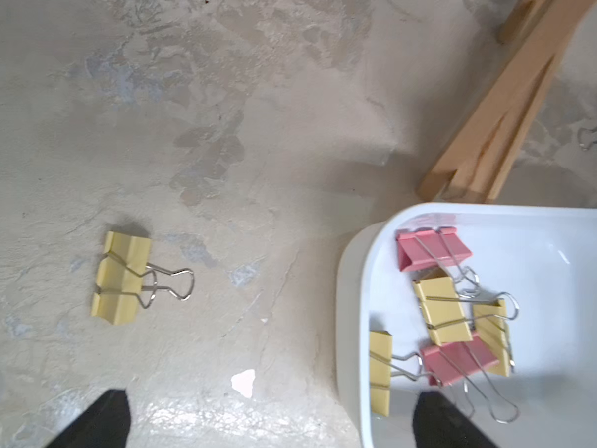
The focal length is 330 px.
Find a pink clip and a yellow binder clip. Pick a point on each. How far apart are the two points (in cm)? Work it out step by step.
Pink clip: at (441, 242), depth ≈ 25.6 cm
Yellow binder clip: at (124, 268), depth ≈ 20.2 cm
Offset in the image plane ≈ 21.9 cm
Depth offset = 25.6 − 20.2 = 5.4 cm
Total distance = √(offset in the image plane² + depth offset²) = √(21.9² + 5.4²) = 22.6 cm
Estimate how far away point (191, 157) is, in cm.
22.9
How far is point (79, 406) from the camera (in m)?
0.207
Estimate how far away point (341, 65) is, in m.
0.256
